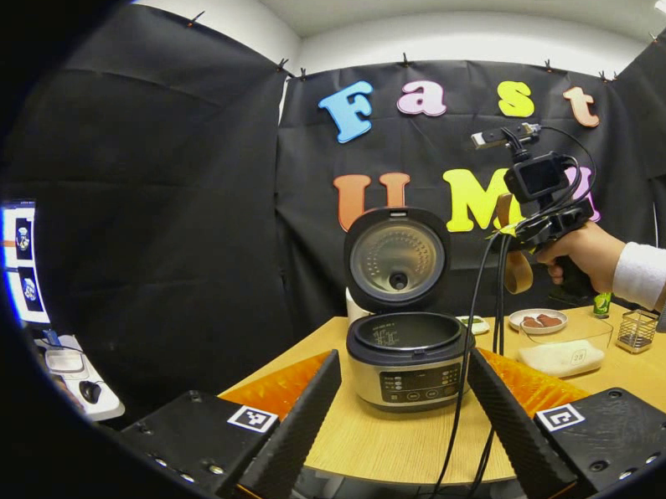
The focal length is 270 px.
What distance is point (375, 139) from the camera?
1083 mm

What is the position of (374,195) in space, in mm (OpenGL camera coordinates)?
(169, 256, -1085)

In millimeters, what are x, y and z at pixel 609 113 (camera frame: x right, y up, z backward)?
(1295, 802, -597)

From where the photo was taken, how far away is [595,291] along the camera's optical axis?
187mm

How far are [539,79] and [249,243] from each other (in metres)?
1.62

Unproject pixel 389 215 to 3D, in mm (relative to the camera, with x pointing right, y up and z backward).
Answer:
(103, 72, -484)

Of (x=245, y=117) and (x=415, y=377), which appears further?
(x=245, y=117)

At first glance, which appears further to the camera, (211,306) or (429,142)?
(429,142)

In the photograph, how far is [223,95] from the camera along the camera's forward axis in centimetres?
85.1

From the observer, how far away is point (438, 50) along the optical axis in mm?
978

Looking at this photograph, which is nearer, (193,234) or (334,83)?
(193,234)

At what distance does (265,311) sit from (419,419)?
84.6cm

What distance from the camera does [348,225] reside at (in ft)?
3.60

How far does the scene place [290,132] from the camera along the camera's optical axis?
3.813ft

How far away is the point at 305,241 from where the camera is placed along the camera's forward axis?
1127mm

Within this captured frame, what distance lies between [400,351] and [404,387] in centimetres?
6.7

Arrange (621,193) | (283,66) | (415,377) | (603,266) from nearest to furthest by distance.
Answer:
(603,266) → (415,377) → (621,193) → (283,66)

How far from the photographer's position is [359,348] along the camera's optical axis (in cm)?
40.3

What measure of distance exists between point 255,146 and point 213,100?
0.32m

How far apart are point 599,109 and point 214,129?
70.46 inches

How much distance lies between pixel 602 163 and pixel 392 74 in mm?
1147

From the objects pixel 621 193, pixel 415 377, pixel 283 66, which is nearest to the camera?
pixel 415 377

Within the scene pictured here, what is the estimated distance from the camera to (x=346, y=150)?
44.11 inches
